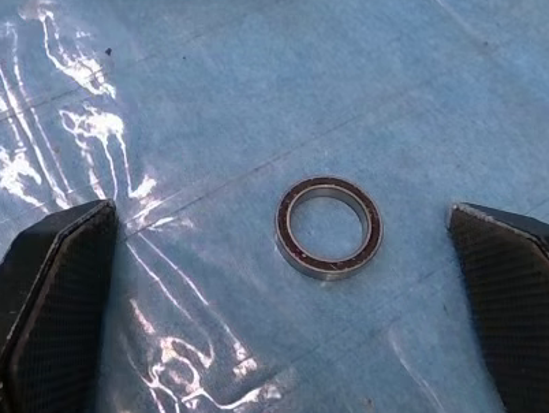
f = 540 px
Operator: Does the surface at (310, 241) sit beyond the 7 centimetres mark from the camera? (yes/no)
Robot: Yes.
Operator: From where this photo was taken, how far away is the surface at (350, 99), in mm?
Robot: I'd estimate 124 millimetres.
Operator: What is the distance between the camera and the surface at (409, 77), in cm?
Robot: Close to 13 centimetres.
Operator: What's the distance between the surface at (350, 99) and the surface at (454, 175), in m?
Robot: 0.03 metres or so.
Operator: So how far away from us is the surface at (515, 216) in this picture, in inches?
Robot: It's about 4 inches away.
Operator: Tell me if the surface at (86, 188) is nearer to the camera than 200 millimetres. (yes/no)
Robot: Yes.
